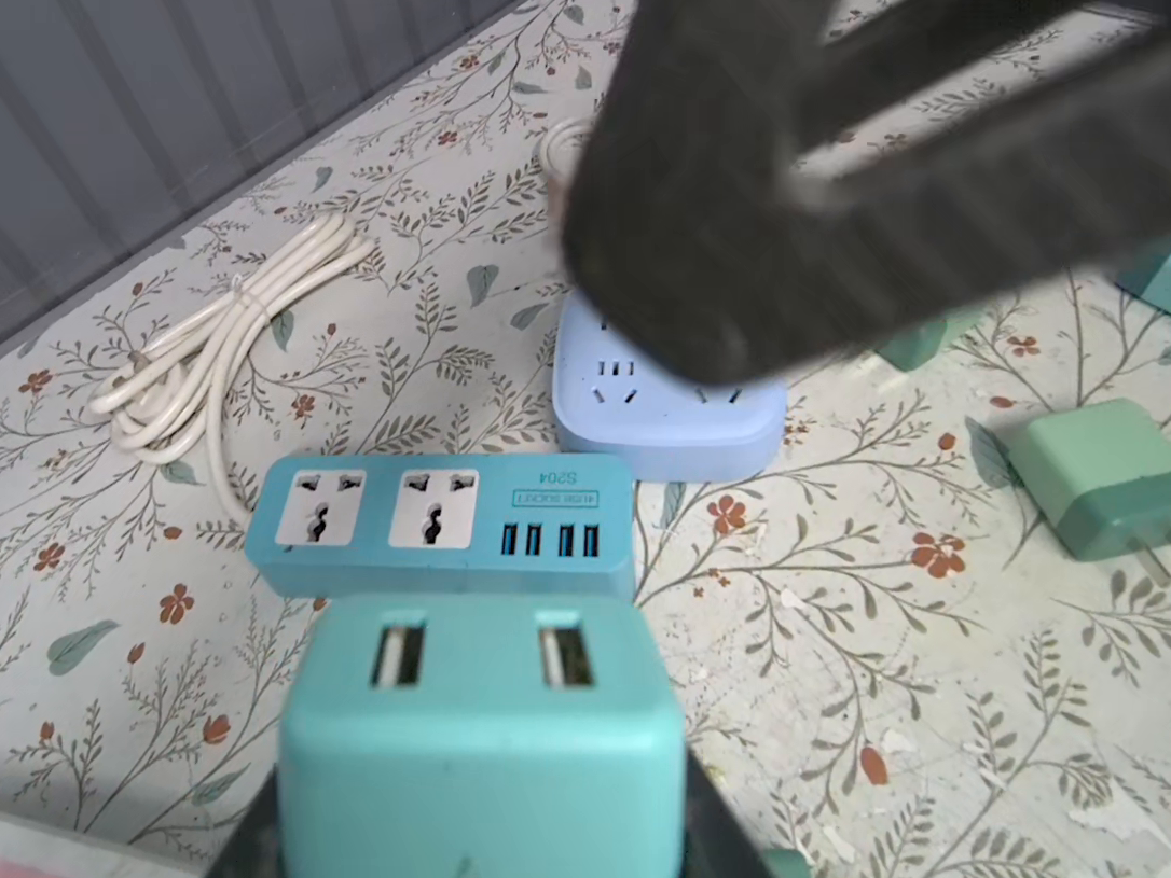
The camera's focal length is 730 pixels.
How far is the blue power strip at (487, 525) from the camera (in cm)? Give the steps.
Real span ≈ 15.7 cm
Edges: (250, 525), (632, 526)
Apparent span = sqrt((632 - 250)^2 + (526 - 525)^2) = 382 px
Depth = focal length * real span / apparent span = 730 * 15.7 / 382 = 30.0 cm
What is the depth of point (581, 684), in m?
0.076
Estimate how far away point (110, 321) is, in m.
0.460
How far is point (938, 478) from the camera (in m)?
0.292
